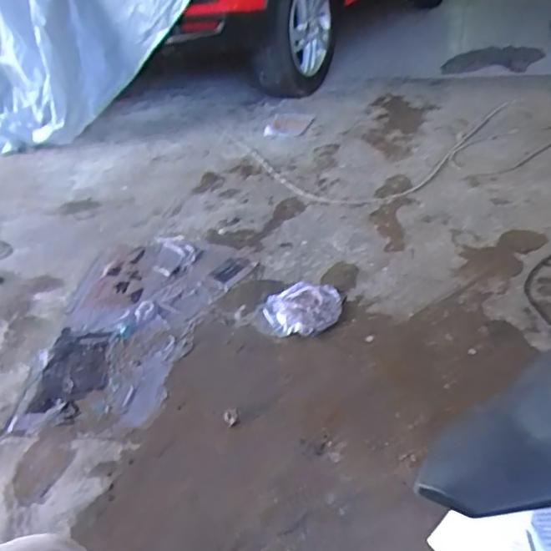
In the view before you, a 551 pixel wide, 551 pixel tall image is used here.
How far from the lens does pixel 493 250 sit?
150.6cm

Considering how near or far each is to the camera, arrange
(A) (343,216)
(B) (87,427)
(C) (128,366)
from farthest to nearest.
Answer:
(A) (343,216) → (C) (128,366) → (B) (87,427)

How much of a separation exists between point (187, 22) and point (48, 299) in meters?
1.406

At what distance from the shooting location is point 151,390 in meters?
1.177

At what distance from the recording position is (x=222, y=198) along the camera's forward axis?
1931mm

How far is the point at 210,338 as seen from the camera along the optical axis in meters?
1.306

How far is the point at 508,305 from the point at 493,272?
0.139 meters

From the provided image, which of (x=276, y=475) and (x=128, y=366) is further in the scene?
(x=128, y=366)

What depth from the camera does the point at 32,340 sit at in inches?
54.22

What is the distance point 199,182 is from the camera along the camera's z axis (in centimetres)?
205.6

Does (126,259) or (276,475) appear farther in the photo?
(126,259)

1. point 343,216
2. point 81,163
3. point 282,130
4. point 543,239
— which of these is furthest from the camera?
point 282,130

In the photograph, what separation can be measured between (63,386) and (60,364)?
0.078m

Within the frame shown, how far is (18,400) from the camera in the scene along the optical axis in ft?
3.944

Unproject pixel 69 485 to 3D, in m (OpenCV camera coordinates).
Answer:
(-0.391, 0.399, 0.986)

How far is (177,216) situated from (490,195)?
3.581 feet

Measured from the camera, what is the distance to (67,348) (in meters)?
1.319

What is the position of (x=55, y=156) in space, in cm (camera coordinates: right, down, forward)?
(-100.5, -54.4, 237.0)

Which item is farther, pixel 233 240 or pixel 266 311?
pixel 233 240

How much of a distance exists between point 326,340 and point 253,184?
35.96 inches

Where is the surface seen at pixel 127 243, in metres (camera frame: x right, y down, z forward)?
(-0.508, -0.110, 1.778)

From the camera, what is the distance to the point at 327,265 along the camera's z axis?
151.9cm

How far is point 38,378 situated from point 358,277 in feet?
2.817
